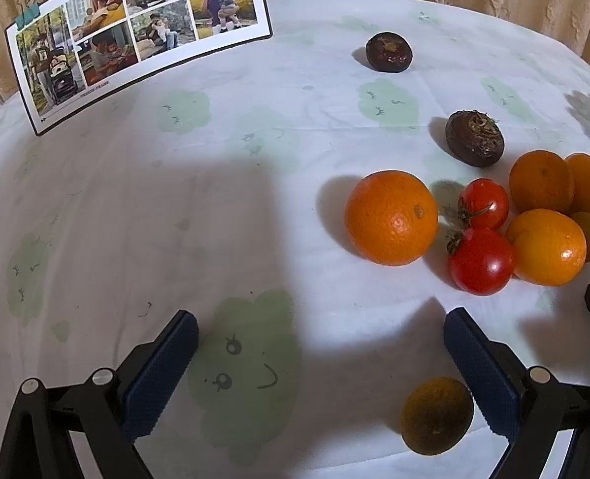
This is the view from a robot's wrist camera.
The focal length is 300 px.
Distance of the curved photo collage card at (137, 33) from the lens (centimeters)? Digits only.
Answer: 22.3
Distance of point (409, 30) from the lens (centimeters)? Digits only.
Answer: 27.7
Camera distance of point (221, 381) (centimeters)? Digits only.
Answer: 10.3
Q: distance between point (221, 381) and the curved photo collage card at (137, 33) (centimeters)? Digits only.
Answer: 31.5
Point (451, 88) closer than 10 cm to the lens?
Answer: No.
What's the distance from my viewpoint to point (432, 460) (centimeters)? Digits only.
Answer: 7.9
